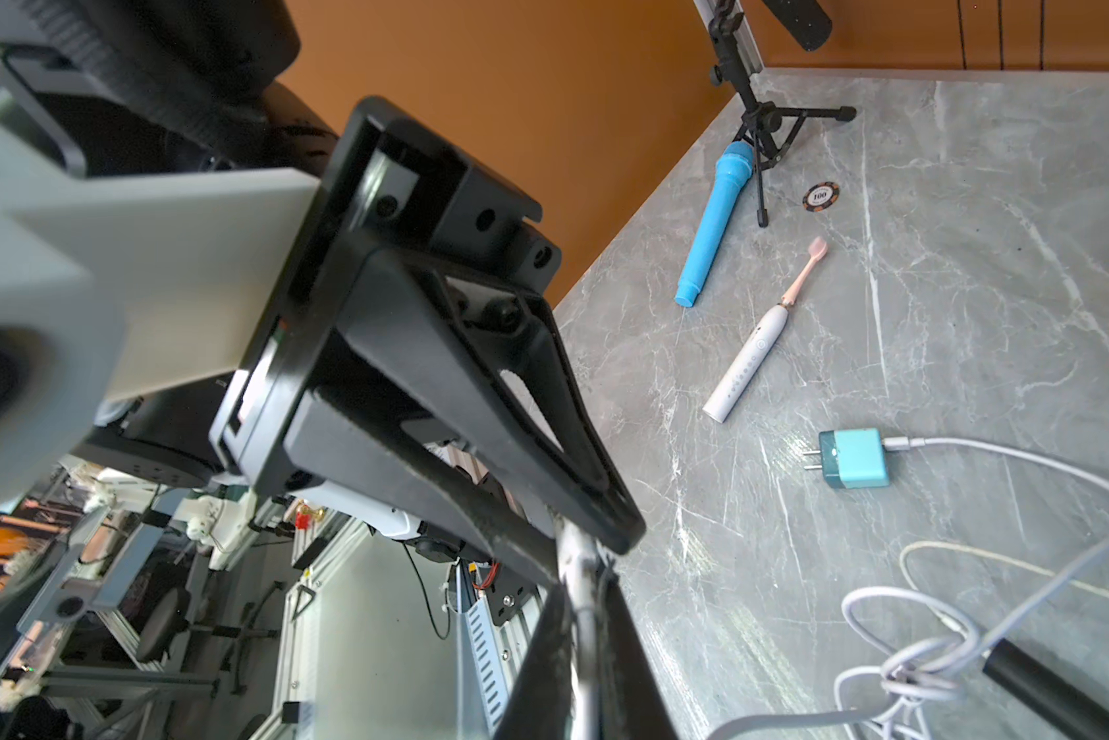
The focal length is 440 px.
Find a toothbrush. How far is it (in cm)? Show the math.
Location: (723, 399)
Endpoints: (711, 417), (825, 242)
Apparent span = √((825 - 711)² + (417 - 242)²) = 209 px
Physical span ≈ 21.7 cm
Depth = focal length · physical span / apparent span = 440 · 21.7 / 209 = 45.7 cm
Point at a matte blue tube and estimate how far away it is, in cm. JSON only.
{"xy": [736, 163], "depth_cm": 59.4}
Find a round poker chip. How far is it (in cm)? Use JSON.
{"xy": [824, 193], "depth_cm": 53.0}
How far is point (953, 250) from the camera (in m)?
0.410
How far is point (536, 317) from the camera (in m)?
0.137
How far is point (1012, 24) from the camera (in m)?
0.447
